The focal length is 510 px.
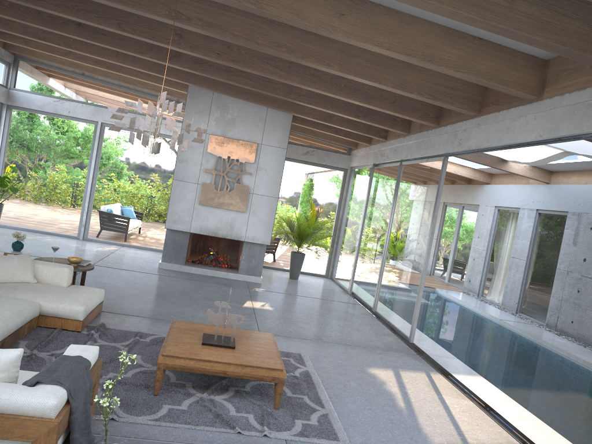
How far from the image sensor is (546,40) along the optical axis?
3697 millimetres

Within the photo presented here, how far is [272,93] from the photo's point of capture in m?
8.10

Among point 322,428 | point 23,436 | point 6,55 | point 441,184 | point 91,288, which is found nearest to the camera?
point 23,436

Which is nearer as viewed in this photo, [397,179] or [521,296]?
[397,179]

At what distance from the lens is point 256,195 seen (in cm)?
997

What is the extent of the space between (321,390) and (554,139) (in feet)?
10.5

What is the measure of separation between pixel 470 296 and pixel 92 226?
968cm

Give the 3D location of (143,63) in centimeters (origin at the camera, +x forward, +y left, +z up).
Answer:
(892, 266, 275)

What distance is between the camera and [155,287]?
807 centimetres

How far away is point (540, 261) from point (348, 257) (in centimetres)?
435

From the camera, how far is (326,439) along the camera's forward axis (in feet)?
12.8

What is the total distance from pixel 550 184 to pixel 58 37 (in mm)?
10501

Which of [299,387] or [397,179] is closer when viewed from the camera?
[299,387]

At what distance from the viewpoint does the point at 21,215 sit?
11.4 metres

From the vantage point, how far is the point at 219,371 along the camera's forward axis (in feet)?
13.7

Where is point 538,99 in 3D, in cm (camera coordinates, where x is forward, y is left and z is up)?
(499, -236, 119)

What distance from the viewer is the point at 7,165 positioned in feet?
37.1

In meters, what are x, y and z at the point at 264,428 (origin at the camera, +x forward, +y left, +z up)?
(3.86, 0.24, -1.55)

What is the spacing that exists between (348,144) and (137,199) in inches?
197

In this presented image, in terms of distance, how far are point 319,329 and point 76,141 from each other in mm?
7489

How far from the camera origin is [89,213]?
38.0 ft

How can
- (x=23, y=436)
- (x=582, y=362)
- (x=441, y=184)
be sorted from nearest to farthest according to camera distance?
(x=23, y=436), (x=441, y=184), (x=582, y=362)
